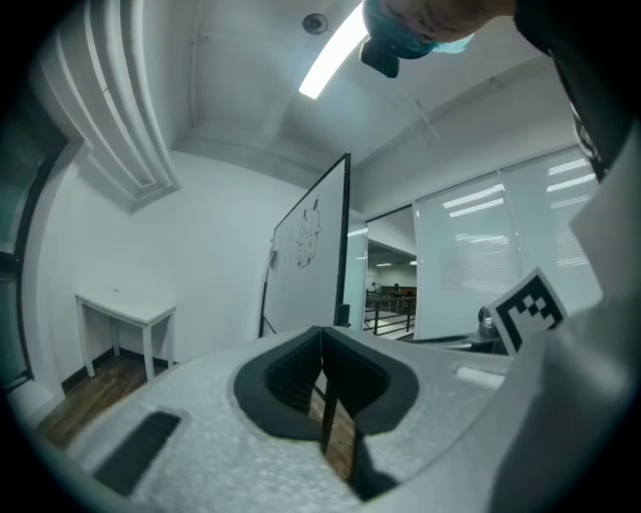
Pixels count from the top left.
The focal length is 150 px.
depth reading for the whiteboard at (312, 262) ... 62 centimeters
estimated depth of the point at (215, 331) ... 136 centimeters
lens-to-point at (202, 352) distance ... 125 centimeters
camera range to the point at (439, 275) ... 149 centimeters
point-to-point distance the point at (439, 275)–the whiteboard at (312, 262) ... 167 centimeters
